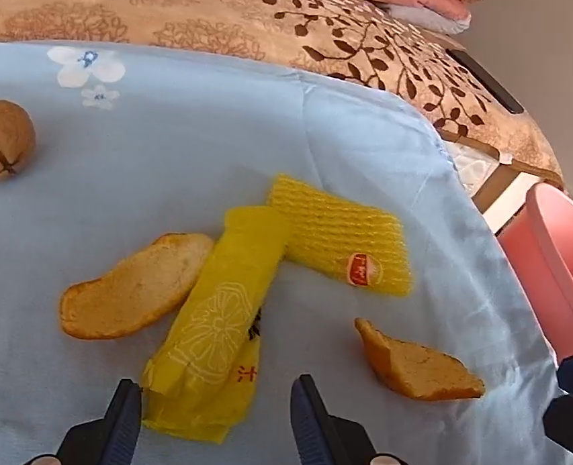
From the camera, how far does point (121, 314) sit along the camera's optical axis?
12.4 cm

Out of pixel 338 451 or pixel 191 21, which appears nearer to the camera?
pixel 338 451

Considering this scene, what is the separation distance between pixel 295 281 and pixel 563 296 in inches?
8.66

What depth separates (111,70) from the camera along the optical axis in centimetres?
22.0

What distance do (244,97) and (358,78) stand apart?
18.6 cm

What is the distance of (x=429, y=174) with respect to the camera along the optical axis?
0.987ft

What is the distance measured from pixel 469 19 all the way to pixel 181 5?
61.4 cm

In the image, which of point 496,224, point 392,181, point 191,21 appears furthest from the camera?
point 496,224

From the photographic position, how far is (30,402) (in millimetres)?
103

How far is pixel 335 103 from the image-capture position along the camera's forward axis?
292 millimetres

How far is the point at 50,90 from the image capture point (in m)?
0.199

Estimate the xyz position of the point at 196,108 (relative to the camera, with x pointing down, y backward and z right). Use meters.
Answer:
(-0.076, -0.239, -0.052)

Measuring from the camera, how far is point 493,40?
1455mm

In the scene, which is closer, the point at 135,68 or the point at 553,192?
the point at 135,68

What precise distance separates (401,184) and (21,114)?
0.774ft

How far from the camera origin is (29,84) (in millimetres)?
194

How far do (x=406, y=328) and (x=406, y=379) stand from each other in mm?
39

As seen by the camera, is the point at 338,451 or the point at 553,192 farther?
the point at 553,192

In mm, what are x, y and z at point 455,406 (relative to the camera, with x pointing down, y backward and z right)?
(80, -176, 85)

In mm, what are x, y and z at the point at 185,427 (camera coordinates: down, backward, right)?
(59, -113, -30)

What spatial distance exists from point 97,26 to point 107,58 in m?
0.092

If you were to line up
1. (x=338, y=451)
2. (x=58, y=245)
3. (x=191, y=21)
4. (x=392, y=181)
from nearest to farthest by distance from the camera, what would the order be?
(x=338, y=451), (x=58, y=245), (x=392, y=181), (x=191, y=21)

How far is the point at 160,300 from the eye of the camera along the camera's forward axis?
13.6 centimetres
